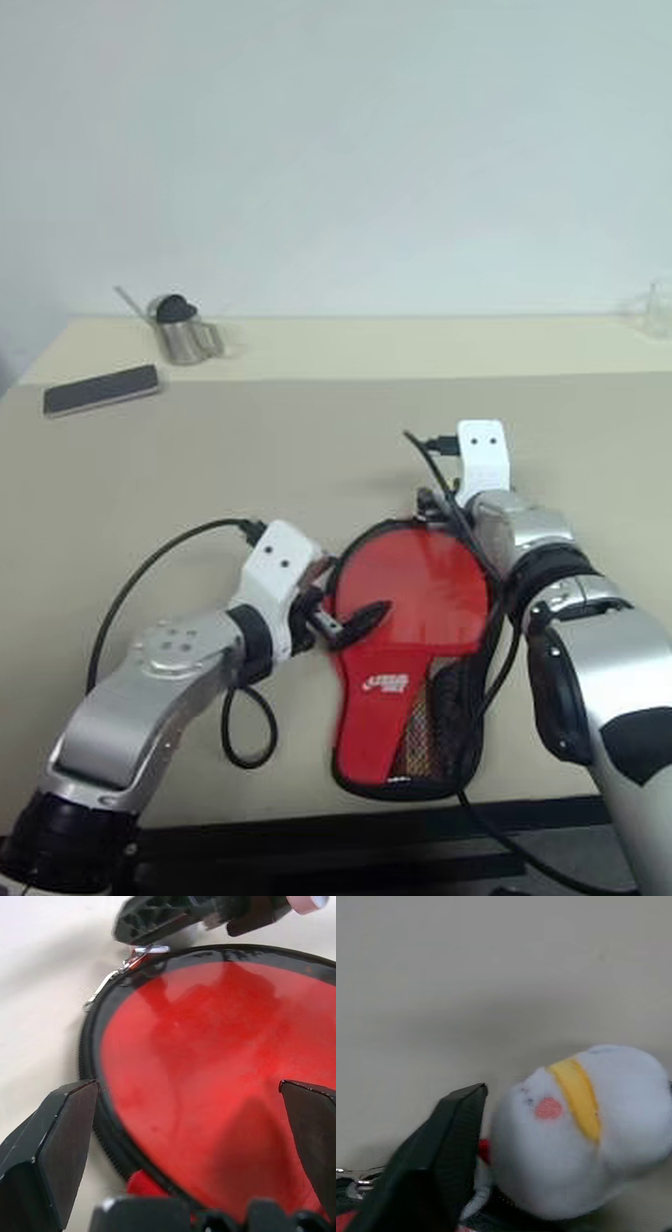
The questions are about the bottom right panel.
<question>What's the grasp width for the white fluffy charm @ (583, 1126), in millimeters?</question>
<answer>It measures about 44 millimeters.</answer>
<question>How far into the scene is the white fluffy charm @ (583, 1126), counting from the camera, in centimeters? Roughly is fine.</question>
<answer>Roughly 8 centimeters.</answer>
